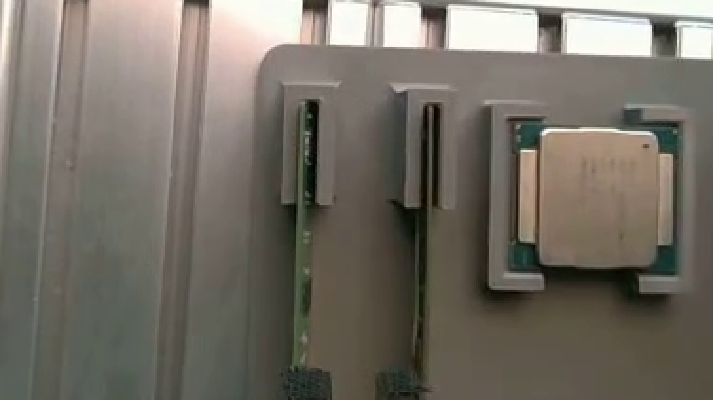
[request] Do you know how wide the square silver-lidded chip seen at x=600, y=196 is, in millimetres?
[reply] around 38 mm
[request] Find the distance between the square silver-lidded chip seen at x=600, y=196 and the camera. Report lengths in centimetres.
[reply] around 23.0 cm
